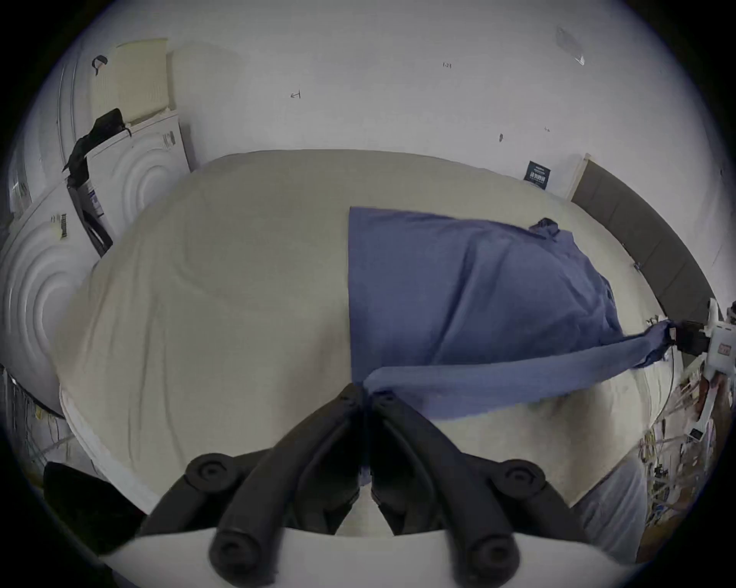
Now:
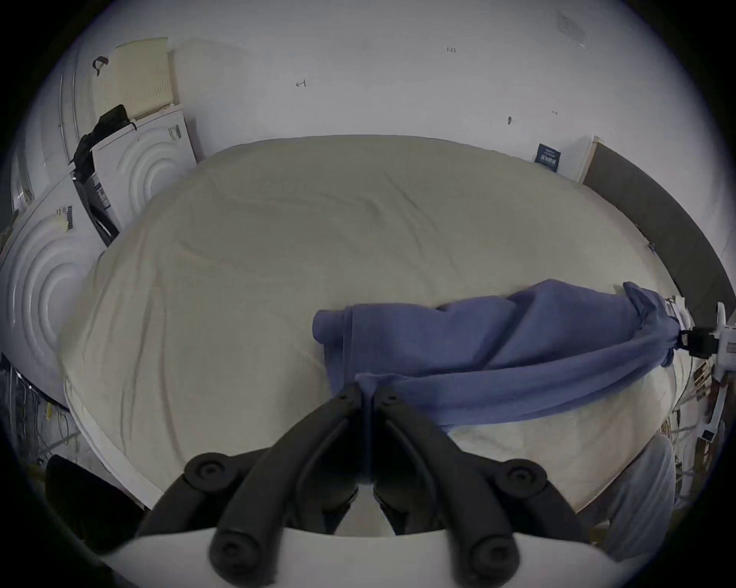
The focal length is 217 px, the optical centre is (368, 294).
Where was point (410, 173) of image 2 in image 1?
[397, 200]
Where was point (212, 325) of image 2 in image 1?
[213, 357]
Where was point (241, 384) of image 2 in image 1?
[242, 412]
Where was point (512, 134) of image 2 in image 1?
[503, 152]
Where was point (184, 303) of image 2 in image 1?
[184, 332]
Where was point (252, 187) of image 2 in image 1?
[244, 209]
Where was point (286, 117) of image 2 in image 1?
[280, 128]
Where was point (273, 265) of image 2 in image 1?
[265, 301]
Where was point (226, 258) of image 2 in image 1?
[221, 290]
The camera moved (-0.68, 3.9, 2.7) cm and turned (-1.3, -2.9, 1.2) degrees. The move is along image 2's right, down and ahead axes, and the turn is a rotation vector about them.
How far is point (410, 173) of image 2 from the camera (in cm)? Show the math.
Same point in image 1: (397, 200)
Lens distortion: too large to triangulate
Estimated depth ≈ 41.6 cm
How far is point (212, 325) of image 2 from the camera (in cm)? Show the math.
Same point in image 1: (213, 357)
Lens distortion: too large to triangulate
Estimated depth ≈ 18.3 cm
